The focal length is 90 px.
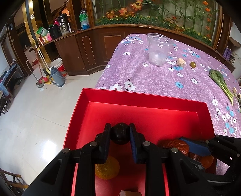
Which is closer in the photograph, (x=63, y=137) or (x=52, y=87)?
(x=63, y=137)

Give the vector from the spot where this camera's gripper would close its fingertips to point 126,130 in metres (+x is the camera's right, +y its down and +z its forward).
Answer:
(0.008, -0.001, -0.023)

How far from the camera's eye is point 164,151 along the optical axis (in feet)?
0.222

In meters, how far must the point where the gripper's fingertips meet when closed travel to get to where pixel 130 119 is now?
0.022

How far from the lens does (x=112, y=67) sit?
24.0cm

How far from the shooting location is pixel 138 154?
0.223ft

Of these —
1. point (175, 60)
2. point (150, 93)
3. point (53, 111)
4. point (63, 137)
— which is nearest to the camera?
point (150, 93)

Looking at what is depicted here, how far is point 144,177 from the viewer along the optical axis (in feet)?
0.305

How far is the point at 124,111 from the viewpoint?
0.492ft

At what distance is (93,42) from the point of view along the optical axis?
1067mm

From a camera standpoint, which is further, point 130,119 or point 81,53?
point 81,53

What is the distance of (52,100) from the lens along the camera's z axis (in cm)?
116.4

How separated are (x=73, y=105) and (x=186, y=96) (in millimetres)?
1202

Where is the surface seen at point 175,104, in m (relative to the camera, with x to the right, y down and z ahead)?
(0.095, 0.005, 0.139)

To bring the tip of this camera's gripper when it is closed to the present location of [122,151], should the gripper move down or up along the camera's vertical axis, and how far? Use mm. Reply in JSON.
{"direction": "down", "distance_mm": 35}

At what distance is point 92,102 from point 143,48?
29.6cm

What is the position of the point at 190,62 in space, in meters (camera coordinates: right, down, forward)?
(0.282, -0.156, 0.268)

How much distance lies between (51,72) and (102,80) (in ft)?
4.620

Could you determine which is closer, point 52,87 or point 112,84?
point 112,84

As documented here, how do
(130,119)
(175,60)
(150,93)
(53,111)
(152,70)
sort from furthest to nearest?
(53,111) > (175,60) > (152,70) > (150,93) > (130,119)

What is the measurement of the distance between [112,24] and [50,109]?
1431 millimetres

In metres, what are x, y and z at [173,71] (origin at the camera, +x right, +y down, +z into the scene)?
(0.154, -0.086, 0.226)

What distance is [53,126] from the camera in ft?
3.044

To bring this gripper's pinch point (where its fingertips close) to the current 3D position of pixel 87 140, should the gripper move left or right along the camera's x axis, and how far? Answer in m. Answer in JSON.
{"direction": "left", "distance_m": 0.048}

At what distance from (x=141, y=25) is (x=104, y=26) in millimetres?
449

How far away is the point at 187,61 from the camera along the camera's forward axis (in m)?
0.274

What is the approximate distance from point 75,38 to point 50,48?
824 mm
